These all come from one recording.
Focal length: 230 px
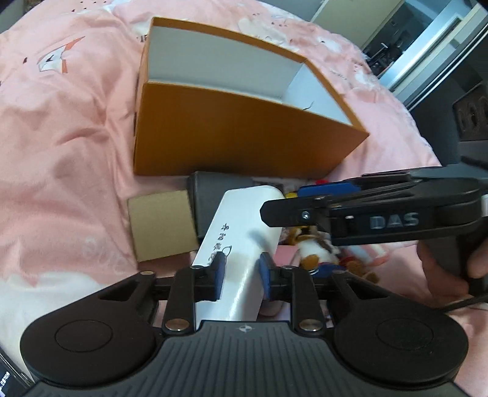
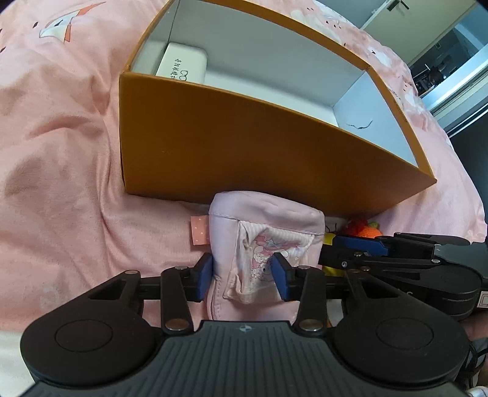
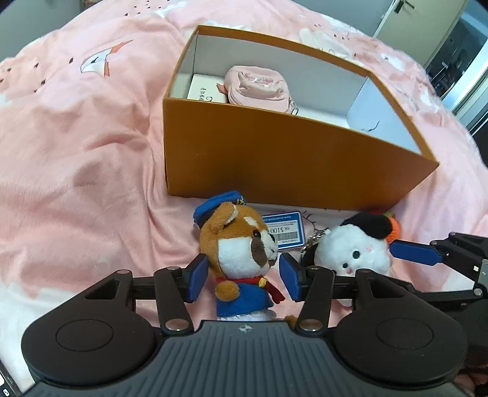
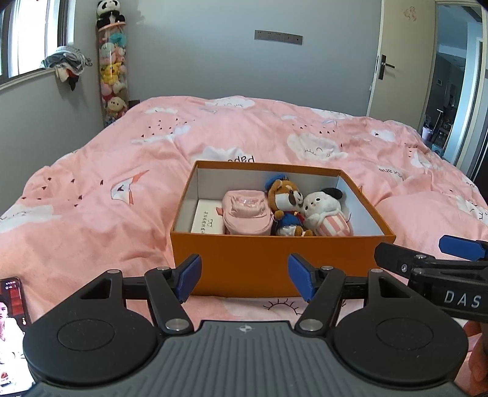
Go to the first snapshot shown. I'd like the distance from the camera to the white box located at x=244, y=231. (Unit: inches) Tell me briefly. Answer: About 6.7 in.
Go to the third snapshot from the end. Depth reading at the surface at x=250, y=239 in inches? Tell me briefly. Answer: Roughly 5.6 in.
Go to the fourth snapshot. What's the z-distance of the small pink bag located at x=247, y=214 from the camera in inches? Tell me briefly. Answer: 15.3 in, roughly.
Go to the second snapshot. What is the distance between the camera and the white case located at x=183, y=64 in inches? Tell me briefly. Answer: About 8.8 in.
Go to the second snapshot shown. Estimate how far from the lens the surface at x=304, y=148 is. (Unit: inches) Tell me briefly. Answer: Estimated at 5.4 in.
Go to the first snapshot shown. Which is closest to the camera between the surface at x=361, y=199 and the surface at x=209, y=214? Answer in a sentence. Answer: It's the surface at x=361, y=199.
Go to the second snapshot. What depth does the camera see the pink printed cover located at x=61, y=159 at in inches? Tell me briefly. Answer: 4.6 in or so.
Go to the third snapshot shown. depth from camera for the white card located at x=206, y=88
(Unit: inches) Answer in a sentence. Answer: Its depth is about 11.6 in.
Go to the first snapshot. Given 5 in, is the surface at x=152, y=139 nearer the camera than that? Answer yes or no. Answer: No.
